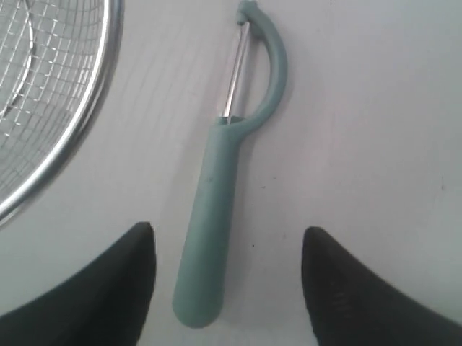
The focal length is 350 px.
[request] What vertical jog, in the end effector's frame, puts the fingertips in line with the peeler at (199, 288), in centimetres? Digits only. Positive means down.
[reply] 4.5
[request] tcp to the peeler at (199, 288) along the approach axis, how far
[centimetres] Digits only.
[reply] 3.7
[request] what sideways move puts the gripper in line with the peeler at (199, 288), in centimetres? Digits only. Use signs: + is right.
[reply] -1.6
